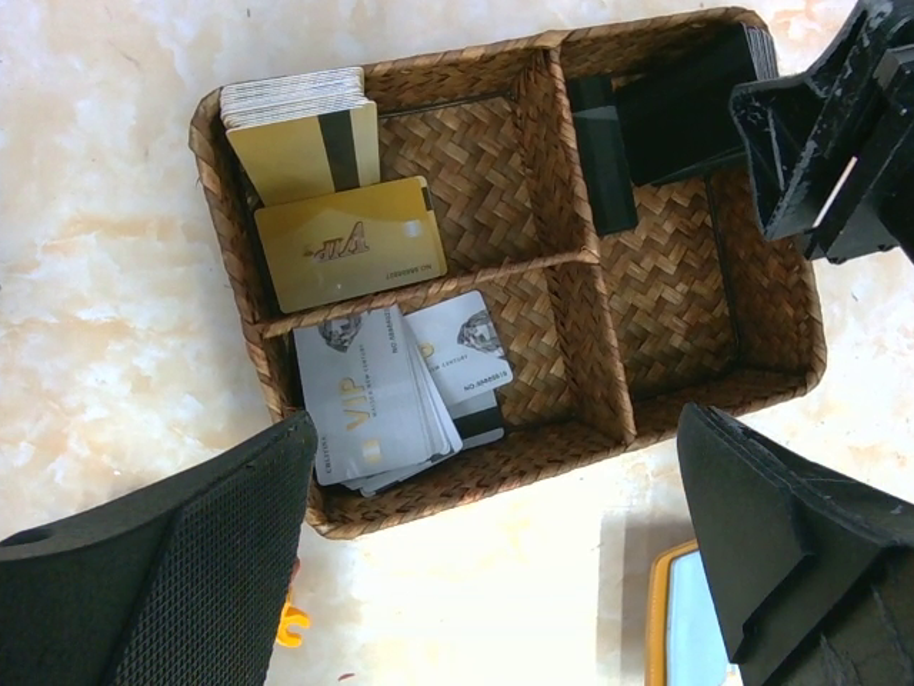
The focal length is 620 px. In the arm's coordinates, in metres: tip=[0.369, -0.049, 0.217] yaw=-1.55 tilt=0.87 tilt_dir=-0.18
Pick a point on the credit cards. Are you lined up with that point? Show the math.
Credit cards: pixel (376, 393)
Going straight down, the gripper lands at: (427, 373)
Gap right in the picture ≈ -0.027 m
Gap up in the picture ≈ -0.009 m
Picture right, in the arm's axes = (cos(yaw), sin(yaw)) = (cos(-1.55), sin(-1.55)) = (0.021, -1.000)
Picture up, in the arm's axes = (-sin(yaw), cos(yaw)) = (1.000, 0.021)
Move = gap right × picture right + gap up × picture up = -0.027 × (0.021, -1.000) + (-0.009) × (1.000, 0.021) = (-0.010, 0.027) m
Target = tip + move = (0.369, -0.049) + (-0.010, 0.027) = (0.359, -0.022) m
Distance to move = √((-0.010)² + 0.027²) = 0.029 m
Lined up (within 0.02 m)? 0.029 ≥ 0.02, so no
